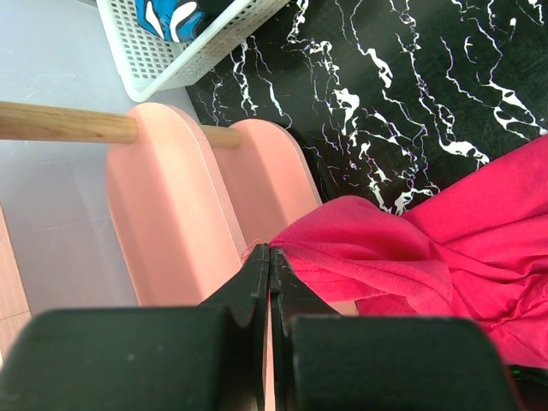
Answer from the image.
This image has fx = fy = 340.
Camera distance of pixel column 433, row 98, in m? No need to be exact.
approximately 0.36 metres
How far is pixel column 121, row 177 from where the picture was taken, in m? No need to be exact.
approximately 0.38 metres
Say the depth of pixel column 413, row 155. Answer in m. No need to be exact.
approximately 0.38 metres
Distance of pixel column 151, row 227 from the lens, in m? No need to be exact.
approximately 0.35 metres
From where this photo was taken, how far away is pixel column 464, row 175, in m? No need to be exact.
approximately 0.35 metres
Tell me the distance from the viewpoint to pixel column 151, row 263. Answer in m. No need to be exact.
approximately 0.36 metres
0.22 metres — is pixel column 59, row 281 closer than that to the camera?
no
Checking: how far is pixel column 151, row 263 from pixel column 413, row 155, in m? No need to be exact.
approximately 0.31 metres
